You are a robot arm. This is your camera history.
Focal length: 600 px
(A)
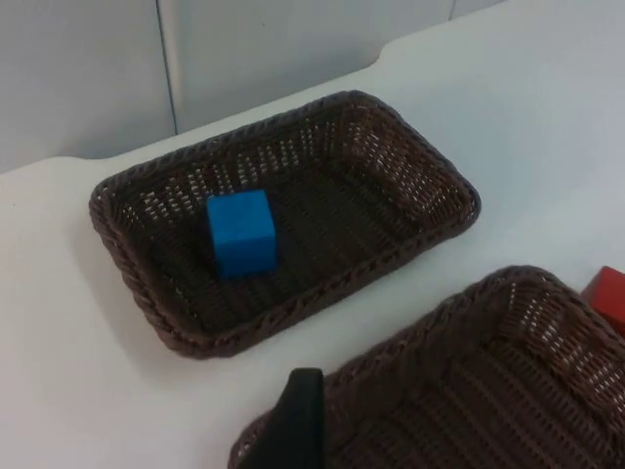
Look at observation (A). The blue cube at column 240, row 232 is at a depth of 47.1 cm.
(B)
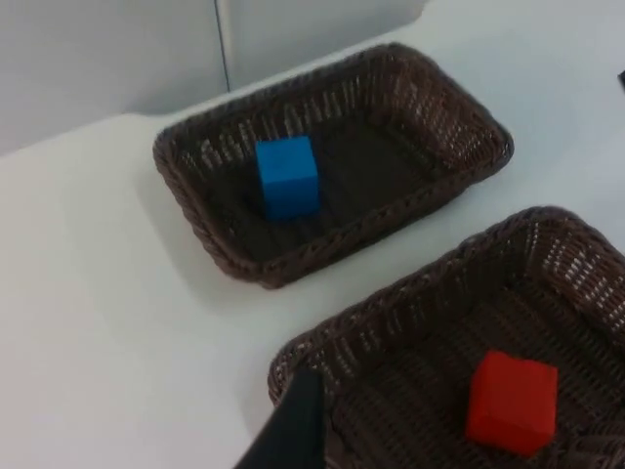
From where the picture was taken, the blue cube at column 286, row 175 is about 51.7 cm away.
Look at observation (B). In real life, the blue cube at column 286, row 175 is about 7.3 cm long.
